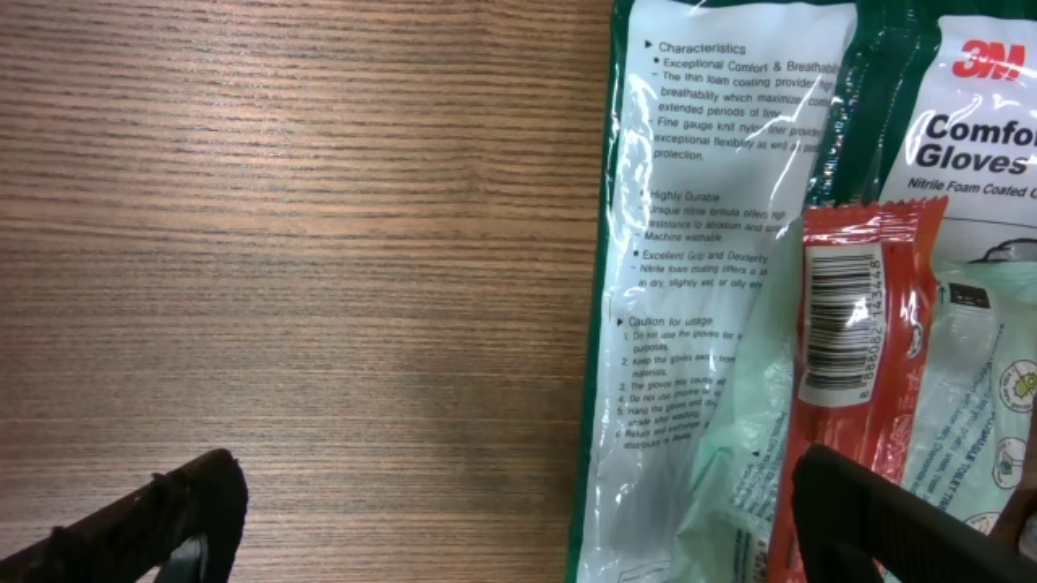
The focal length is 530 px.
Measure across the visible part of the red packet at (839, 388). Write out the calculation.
Actual size ~ 2.6 cm
Opposite edges: (796, 384), (915, 397)
Size in pixels = sqrt((915 - 796)**2 + (397 - 384)**2) = 120 px
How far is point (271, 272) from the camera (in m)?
0.146
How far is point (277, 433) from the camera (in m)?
0.159
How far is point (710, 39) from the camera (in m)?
0.125
